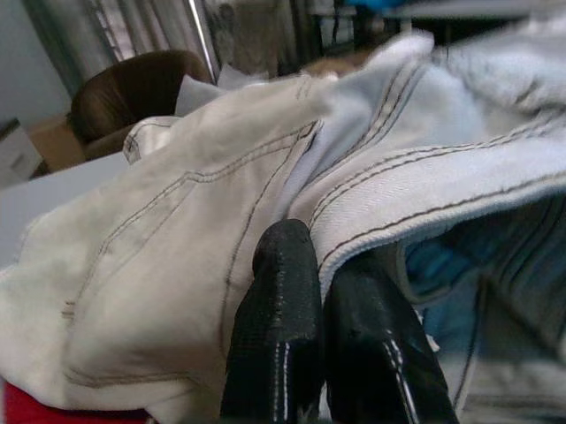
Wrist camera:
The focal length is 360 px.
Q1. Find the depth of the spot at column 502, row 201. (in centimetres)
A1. 6.8 centimetres

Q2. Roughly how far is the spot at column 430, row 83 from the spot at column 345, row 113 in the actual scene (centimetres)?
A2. 3.0 centimetres

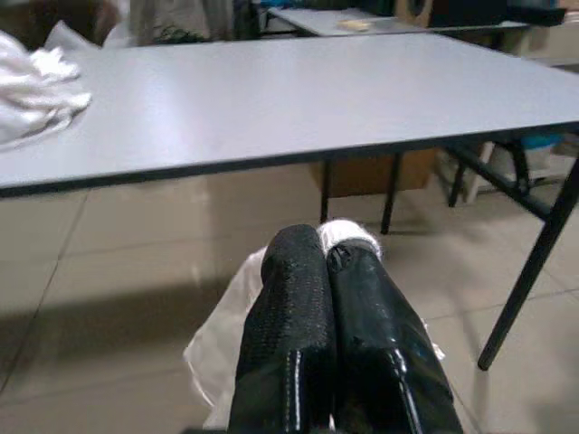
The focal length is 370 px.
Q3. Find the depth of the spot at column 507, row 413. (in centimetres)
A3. 85.5 centimetres

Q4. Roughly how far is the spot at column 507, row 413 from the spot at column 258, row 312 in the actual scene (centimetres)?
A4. 104.4 centimetres

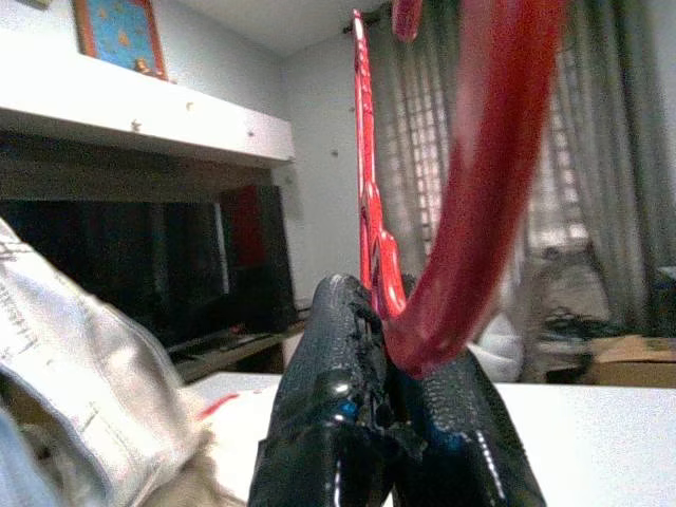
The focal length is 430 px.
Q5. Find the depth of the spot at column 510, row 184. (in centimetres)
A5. 4.5 centimetres

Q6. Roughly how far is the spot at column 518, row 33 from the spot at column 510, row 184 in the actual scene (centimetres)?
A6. 1.5 centimetres

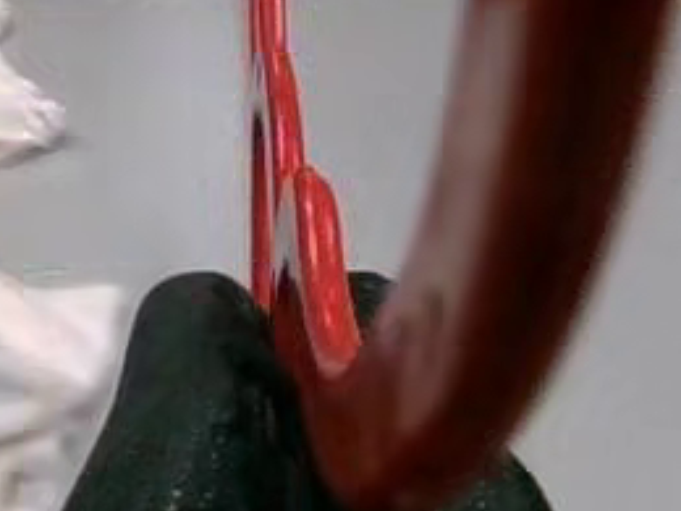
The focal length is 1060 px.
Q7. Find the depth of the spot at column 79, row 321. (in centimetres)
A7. 37.2 centimetres

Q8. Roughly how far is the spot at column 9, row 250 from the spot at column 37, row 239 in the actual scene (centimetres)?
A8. 1.3 centimetres

